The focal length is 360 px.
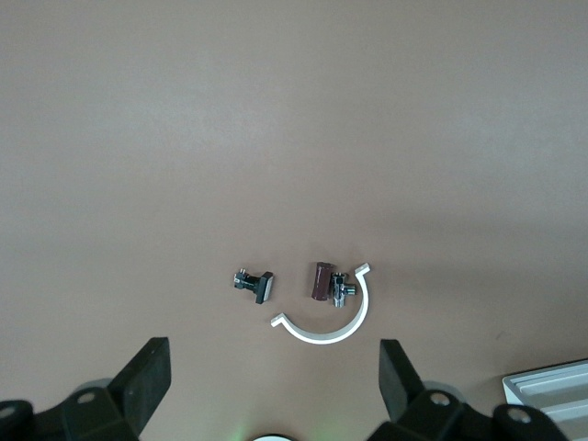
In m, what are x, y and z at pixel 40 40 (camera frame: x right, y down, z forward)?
(-0.423, -0.303, 0.584)

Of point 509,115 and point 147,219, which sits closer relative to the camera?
point 509,115

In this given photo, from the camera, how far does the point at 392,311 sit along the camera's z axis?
0.630m

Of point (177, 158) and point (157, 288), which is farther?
point (157, 288)

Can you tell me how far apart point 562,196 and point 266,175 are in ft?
1.603

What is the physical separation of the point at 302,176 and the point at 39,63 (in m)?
0.480

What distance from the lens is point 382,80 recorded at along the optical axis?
56.4 centimetres

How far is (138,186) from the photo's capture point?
61.7cm

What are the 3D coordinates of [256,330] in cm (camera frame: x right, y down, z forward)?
(-7.3, 19.3, 65.0)

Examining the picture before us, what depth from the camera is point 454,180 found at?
1.918 feet

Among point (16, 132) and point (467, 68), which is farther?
point (16, 132)

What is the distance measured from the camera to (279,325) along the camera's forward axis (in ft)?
2.118

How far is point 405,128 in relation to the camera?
575mm

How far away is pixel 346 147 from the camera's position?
585 mm

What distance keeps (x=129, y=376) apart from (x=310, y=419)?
2.122ft

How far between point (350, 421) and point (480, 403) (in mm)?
242

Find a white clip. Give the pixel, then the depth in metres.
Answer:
(351, 327), 0.618 metres

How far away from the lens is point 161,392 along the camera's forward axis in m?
0.141
